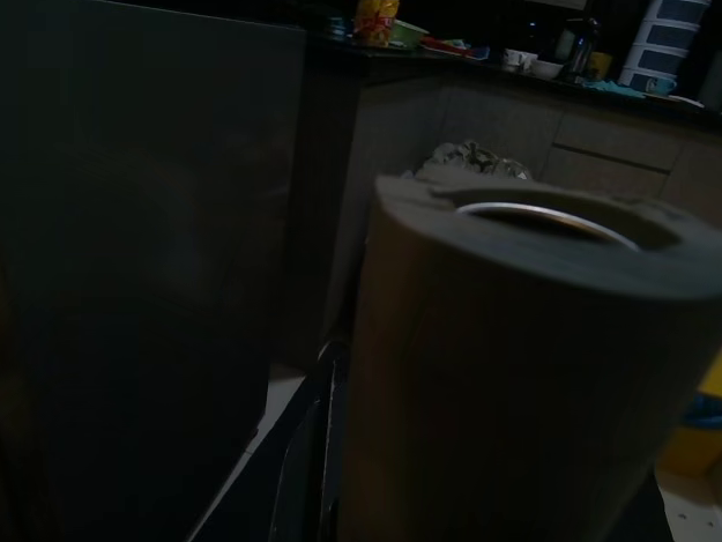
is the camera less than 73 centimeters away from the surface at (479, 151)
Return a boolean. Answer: False
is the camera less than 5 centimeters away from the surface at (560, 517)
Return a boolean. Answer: False
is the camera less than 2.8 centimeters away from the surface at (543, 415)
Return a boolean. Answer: False
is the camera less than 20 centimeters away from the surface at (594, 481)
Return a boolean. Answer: True
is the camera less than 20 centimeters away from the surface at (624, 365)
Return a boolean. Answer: True
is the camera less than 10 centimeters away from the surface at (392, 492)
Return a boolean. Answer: True
